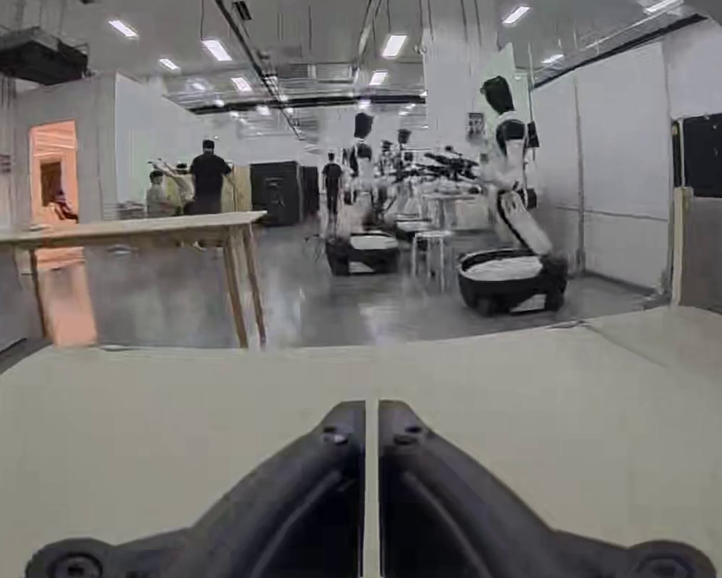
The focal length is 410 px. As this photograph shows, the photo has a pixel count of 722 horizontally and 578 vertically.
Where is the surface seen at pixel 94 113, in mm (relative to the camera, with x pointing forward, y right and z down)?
(5541, -4495, -2748)

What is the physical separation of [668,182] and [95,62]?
343.47 inches

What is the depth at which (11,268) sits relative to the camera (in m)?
2.059

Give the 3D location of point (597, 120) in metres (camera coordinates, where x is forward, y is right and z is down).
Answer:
(2.719, 1.878, -1.270)

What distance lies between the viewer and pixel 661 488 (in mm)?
432

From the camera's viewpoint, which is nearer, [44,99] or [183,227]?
[183,227]

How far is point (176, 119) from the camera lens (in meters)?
7.287

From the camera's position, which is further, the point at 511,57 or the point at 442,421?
the point at 511,57

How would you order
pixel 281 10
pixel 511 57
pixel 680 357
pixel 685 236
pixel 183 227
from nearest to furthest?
pixel 680 357, pixel 685 236, pixel 183 227, pixel 511 57, pixel 281 10

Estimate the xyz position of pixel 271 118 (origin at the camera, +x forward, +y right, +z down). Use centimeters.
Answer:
(743.8, -175.9, -327.2)

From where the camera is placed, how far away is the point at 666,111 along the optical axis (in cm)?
203.5

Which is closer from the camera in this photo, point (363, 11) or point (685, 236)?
point (685, 236)

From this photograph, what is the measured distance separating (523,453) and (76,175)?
7.549m

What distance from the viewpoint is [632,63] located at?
2.207 metres

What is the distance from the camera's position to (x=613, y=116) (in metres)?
2.535

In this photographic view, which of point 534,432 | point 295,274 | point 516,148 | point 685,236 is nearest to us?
point 534,432

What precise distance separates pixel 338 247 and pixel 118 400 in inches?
121.70

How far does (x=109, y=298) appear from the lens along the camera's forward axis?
11.782ft

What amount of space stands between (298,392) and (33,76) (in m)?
7.427

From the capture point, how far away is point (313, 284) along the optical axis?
3785 millimetres

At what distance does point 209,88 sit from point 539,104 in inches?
253.43

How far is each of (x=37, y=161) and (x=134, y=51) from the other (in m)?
2.742

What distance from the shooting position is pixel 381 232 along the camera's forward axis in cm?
402.2
